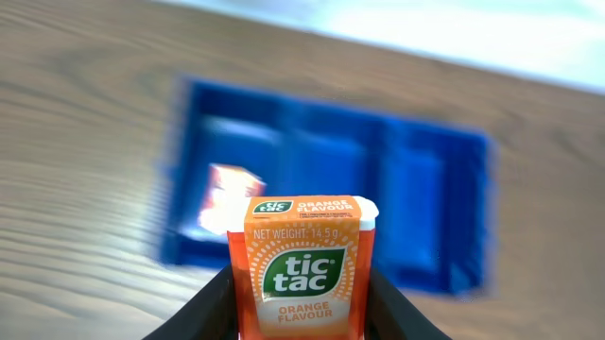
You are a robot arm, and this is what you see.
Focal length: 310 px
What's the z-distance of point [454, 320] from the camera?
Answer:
13.8 inches, roughly.
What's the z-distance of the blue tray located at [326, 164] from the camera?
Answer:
13.7 inches, roughly.
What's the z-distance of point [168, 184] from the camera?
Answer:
10.4 inches, roughly.
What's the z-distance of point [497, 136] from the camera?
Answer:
15.7 inches, roughly.
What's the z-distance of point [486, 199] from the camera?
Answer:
11.3 inches, roughly.
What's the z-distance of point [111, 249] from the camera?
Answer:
11.9 inches, roughly.
